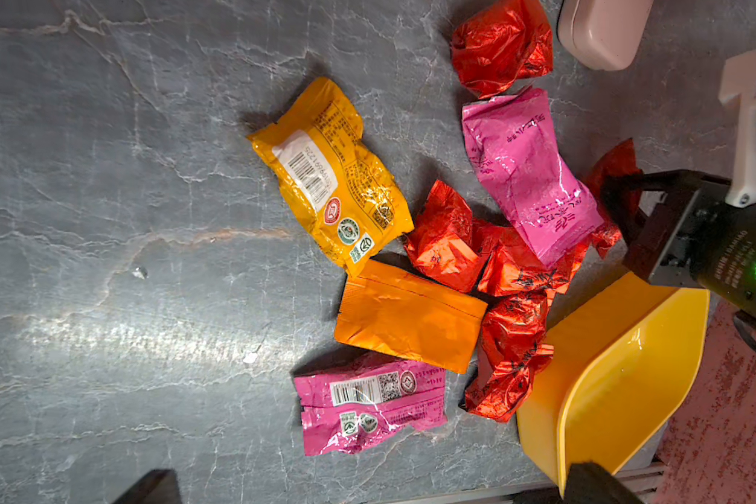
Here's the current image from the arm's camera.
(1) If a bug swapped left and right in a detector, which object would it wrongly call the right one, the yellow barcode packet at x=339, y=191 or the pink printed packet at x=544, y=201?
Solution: the yellow barcode packet
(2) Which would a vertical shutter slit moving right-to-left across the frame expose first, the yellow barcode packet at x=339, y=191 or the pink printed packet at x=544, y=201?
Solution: the pink printed packet
